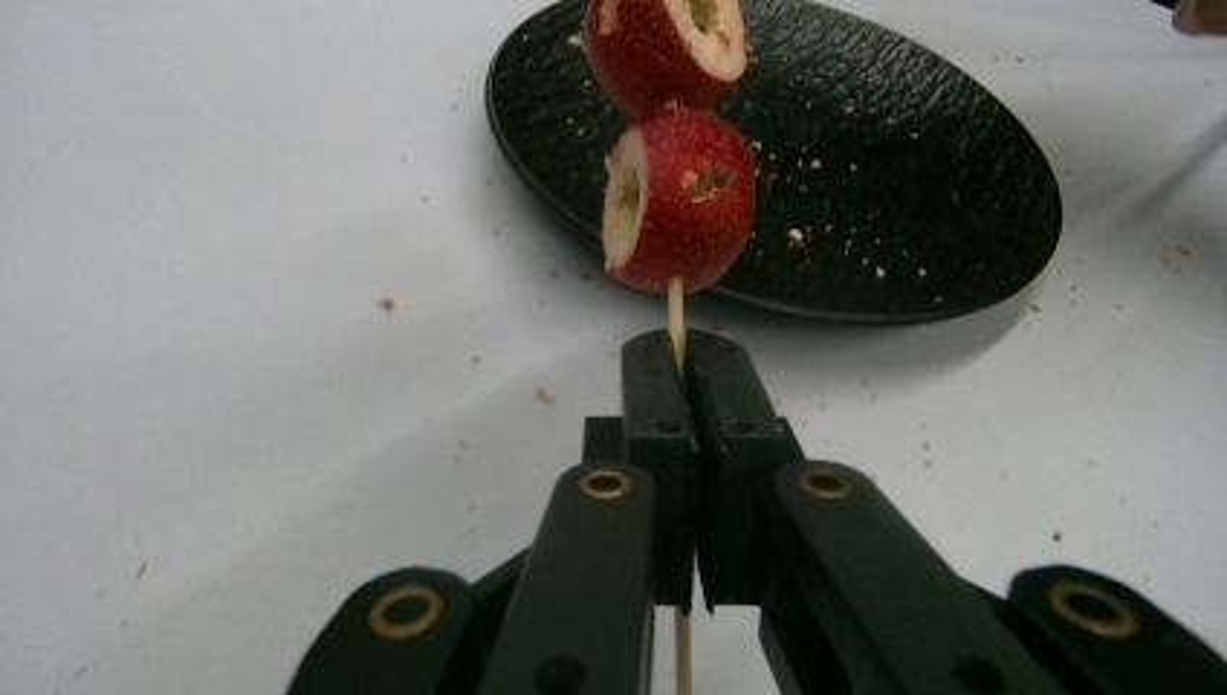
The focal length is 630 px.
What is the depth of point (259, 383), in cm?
15.8
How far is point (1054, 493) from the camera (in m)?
0.17
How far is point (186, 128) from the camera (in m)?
0.22
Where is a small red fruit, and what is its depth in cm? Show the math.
Pixel: (678, 163)
Endpoints: (678, 111), (678, 276)
Apparent size = 276 - 111 = 165 px
Actual size ≈ 2.3 cm
Depth = focal length × actual size / apparent size = 630 × 2.3 / 165 = 8.8 cm
